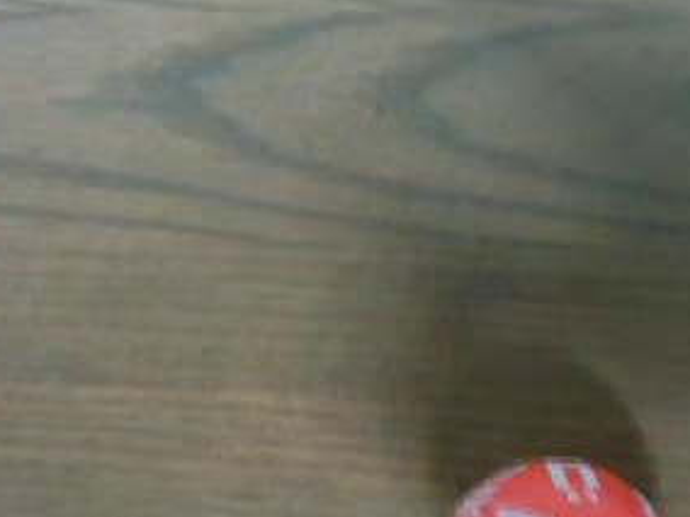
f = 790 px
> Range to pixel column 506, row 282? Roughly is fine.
25 centimetres
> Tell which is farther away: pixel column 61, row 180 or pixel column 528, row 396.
pixel column 61, row 180
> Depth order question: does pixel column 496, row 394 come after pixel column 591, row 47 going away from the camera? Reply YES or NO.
NO
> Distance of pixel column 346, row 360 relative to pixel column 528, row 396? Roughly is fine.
6 centimetres
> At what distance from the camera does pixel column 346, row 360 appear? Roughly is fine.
25 centimetres
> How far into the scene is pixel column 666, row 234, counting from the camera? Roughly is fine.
24 centimetres
